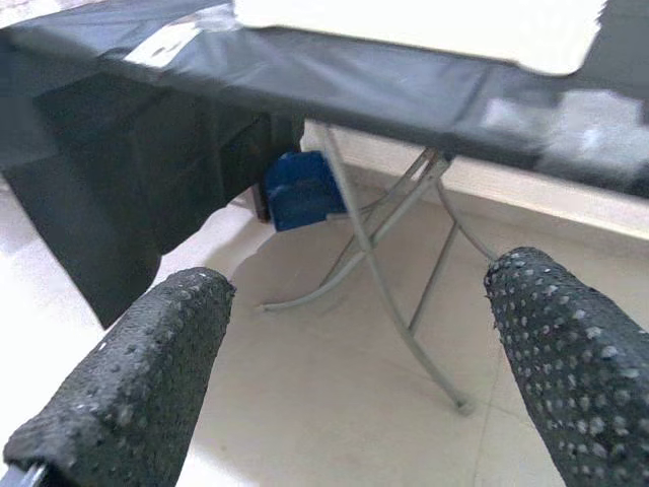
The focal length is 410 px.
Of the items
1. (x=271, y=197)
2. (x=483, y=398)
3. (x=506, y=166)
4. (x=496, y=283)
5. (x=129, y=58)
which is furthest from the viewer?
(x=271, y=197)

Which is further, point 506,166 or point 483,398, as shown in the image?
point 483,398

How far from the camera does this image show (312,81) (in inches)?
14.46

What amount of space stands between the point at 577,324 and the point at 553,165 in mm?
251

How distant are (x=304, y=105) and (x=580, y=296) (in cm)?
31.0

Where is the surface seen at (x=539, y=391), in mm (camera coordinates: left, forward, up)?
(-41, 79, -28)

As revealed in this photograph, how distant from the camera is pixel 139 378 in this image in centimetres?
6.2

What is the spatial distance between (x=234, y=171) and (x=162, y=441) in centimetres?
89.1

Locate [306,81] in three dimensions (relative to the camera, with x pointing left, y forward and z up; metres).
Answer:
(0.018, 0.368, 0.146)

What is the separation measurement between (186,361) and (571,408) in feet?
0.219

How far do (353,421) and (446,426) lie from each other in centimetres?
18.6

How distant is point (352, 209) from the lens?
672mm

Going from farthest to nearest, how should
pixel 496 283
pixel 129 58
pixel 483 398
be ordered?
pixel 483 398, pixel 129 58, pixel 496 283

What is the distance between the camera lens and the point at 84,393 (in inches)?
2.37

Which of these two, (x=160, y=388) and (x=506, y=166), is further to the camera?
(x=506, y=166)

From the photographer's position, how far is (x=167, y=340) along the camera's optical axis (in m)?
0.069

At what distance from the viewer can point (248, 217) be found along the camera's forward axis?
3.900ft

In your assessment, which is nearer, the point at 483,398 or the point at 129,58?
the point at 129,58

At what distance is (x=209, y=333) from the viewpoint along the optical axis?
0.280 feet

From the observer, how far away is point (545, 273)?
89mm

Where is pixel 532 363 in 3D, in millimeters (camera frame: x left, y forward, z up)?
(-41, 81, -24)

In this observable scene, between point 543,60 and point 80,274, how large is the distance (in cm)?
71.8

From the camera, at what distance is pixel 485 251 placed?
104.1cm
